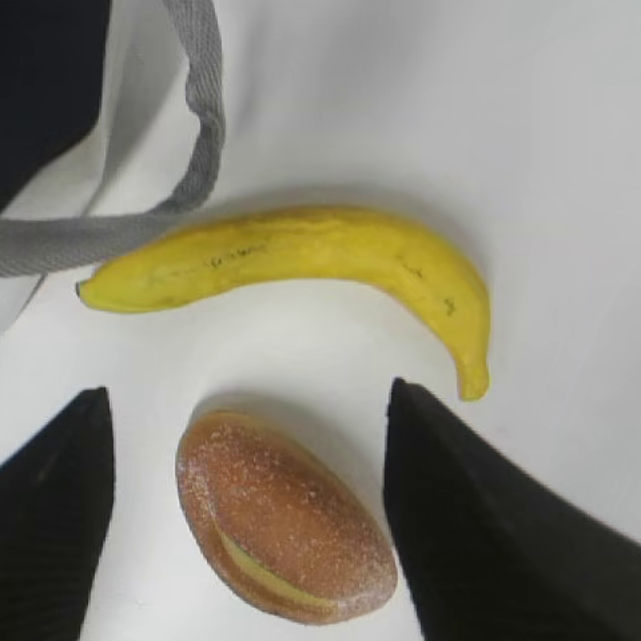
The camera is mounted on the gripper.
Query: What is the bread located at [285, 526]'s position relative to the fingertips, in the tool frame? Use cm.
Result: Right by 1.6 cm; down by 11.9 cm; forward by 10.1 cm
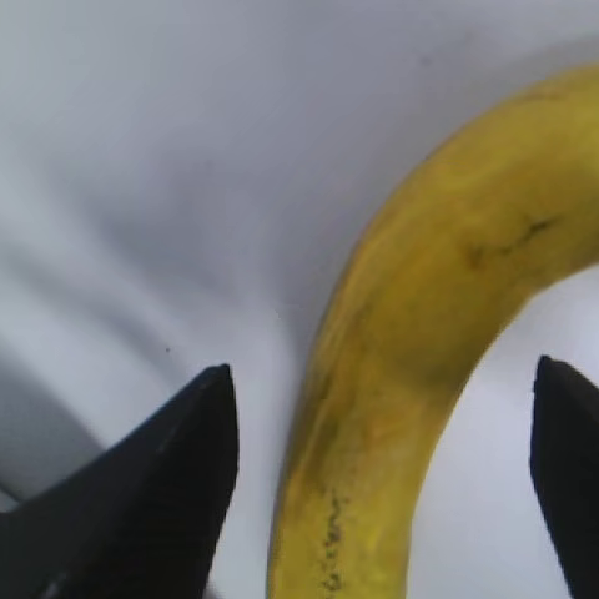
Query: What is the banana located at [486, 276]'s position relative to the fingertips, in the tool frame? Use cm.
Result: Right by 1.9 cm; up by 2.8 cm; forward by 0.0 cm
